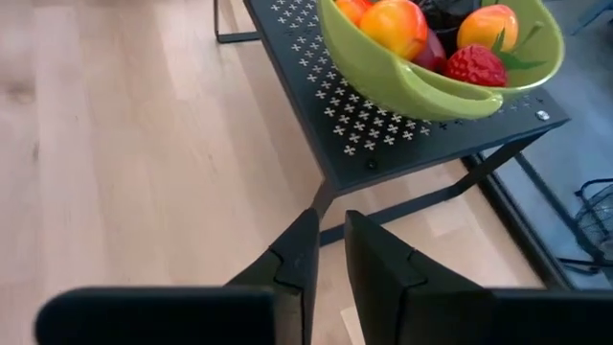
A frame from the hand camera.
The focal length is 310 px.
How far is pixel <263, 40> from where the picture was taken?
Answer: 244 mm
what is distance between pixel <35, 239> and pixel <365, 243>
Answer: 325 mm
What's the distance to pixel <139, 272> from the camera position?
Answer: 280 mm
distance camera pixel <346, 169>
Answer: 196 mm
How much distance separates the camera from pixel <155, 119>?
Answer: 359 mm
Judging from the image, how far is pixel <64, 162> from pixel <139, 272>?
Answer: 142 mm
Can you tell how far pixel <64, 162> is from the camera?
Answer: 314 mm
470 mm: is pixel <35, 239> farther than that from the camera?
Answer: No
